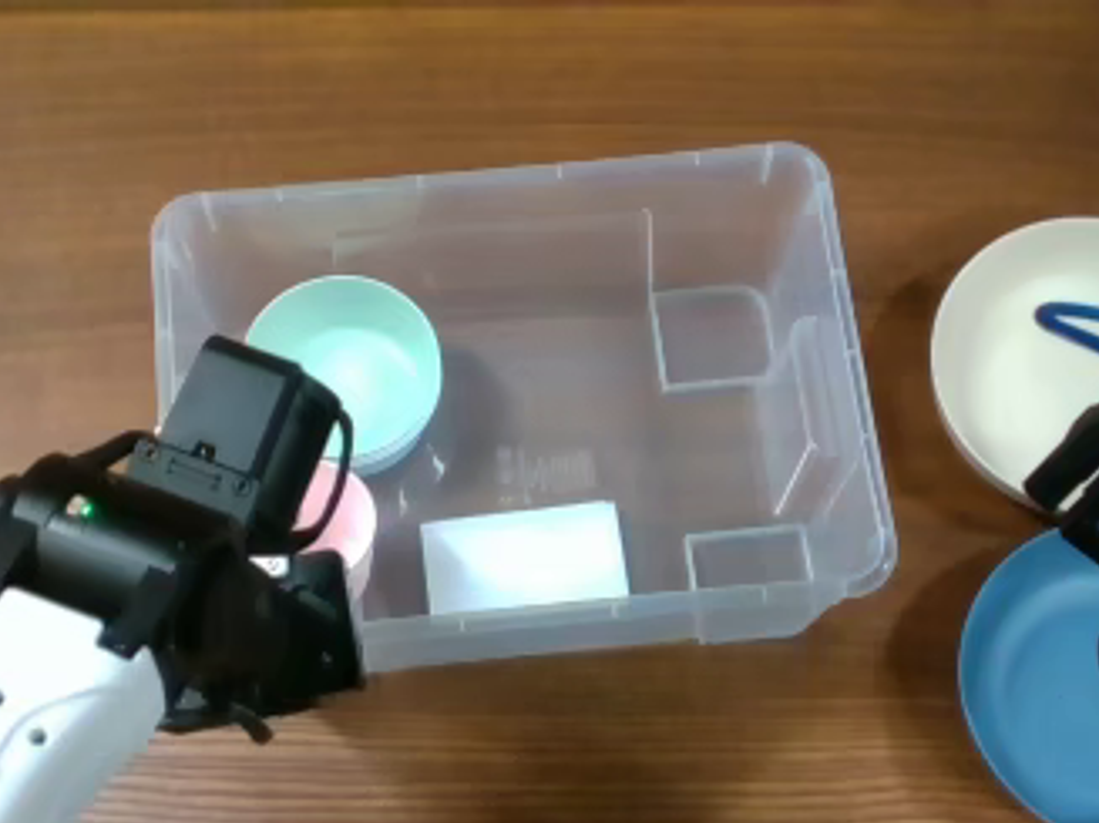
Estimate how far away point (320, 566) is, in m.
0.680
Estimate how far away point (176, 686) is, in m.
0.527
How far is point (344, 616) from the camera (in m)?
0.675
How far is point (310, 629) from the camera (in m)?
0.675
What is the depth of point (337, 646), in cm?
67.3
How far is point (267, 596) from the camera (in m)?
0.625
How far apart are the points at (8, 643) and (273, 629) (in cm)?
16.5
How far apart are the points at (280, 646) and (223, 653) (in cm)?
10.6
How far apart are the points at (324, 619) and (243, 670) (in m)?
0.063
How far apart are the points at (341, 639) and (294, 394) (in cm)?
12.9
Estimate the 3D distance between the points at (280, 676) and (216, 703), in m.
0.032
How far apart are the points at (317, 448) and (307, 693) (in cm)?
12.1
